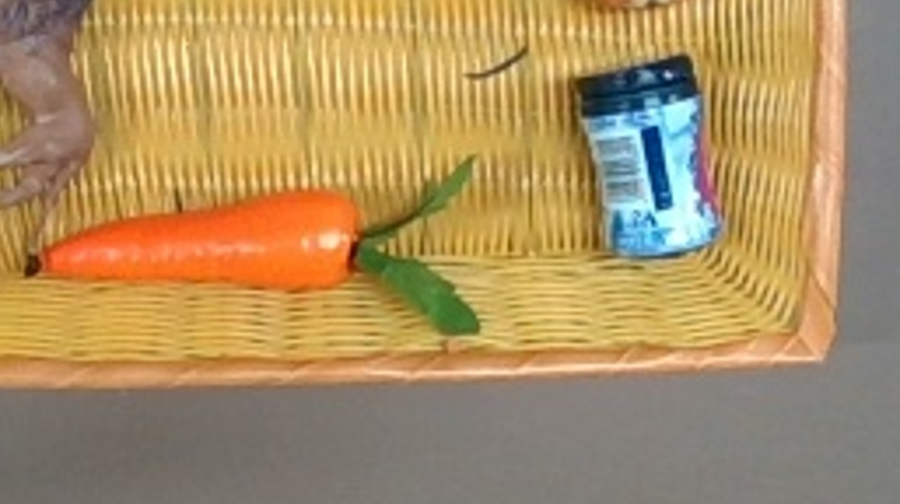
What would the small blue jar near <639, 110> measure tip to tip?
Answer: 7.7 centimeters
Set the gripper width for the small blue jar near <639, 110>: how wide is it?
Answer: 4.3 centimeters
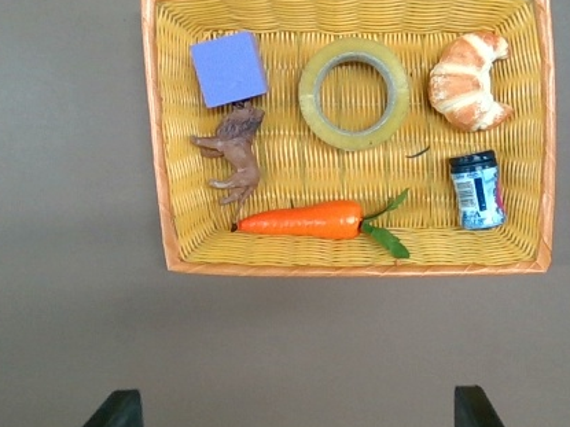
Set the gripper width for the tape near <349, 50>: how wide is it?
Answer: 11.2 centimeters
